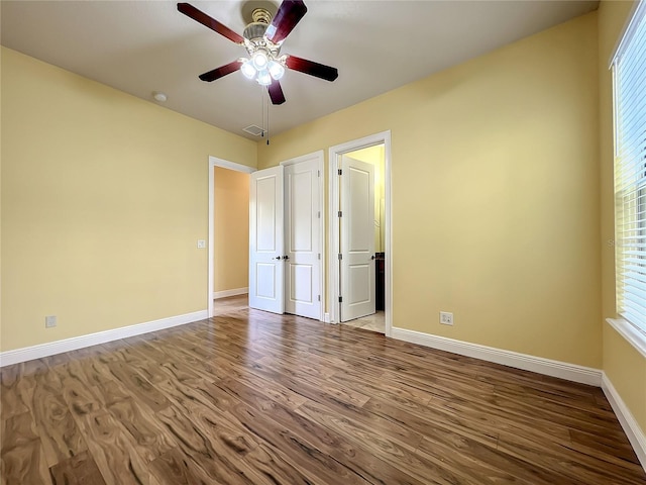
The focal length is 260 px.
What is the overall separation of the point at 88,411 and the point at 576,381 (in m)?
3.50

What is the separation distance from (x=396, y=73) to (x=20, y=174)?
12.3ft

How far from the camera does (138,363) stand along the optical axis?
2408 mm

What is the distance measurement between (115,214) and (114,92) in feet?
4.61

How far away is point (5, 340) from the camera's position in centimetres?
235

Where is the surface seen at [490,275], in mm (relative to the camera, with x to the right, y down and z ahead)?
(1540, 303, 2420)

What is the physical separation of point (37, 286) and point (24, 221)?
2.04 ft

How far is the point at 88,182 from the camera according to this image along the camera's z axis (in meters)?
2.85

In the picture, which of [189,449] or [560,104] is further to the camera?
[560,104]

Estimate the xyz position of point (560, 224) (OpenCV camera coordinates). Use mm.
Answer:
(1900, -141, 2098)

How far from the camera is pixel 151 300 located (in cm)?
333

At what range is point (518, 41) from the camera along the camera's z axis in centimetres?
228

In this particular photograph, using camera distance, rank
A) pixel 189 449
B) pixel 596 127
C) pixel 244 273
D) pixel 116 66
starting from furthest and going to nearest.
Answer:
pixel 244 273 > pixel 116 66 > pixel 596 127 > pixel 189 449

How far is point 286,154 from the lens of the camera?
13.6 feet

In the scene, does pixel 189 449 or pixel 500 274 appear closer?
pixel 189 449

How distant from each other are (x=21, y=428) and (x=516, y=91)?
14.1ft

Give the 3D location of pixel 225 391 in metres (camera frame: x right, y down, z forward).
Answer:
(-0.72, 1.10, 1.93)

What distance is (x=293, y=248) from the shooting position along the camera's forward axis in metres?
4.07

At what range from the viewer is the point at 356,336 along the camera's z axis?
3.08 m

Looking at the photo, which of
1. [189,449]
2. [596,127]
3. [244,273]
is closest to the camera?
[189,449]

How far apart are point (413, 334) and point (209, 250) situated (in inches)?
120

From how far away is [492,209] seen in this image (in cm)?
241
